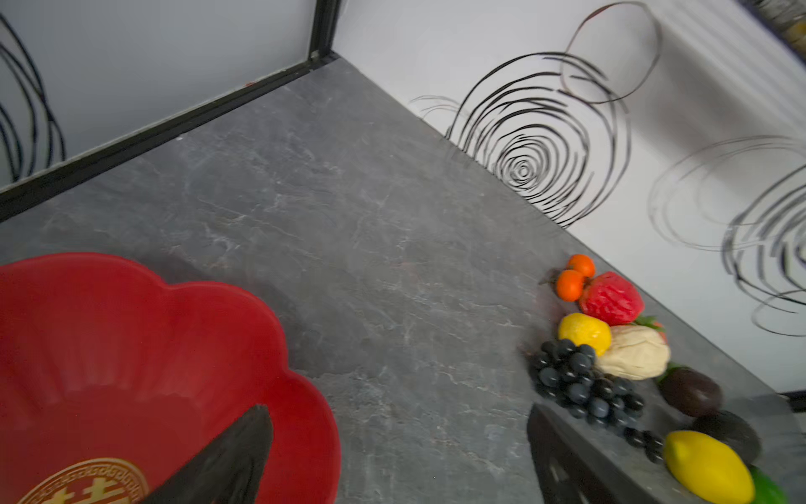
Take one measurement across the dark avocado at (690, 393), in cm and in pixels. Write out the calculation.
True span: about 5.6 cm
Opposite edges: (680, 410), (703, 374)
Span in the image = sqrt((703 - 680)^2 + (410 - 374)^2) = 43 px
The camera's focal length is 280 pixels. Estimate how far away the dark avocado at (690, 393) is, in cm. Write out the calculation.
Distance = focal length * true span / span in the image = 280 * 5.6 / 43 = 36.5 cm
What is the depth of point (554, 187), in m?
0.55
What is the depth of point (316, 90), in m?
0.42
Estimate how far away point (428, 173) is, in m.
0.44
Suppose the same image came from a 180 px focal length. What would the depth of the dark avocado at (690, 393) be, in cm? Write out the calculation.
Distance = focal length * true span / span in the image = 180 * 5.6 / 43 = 23.4 cm
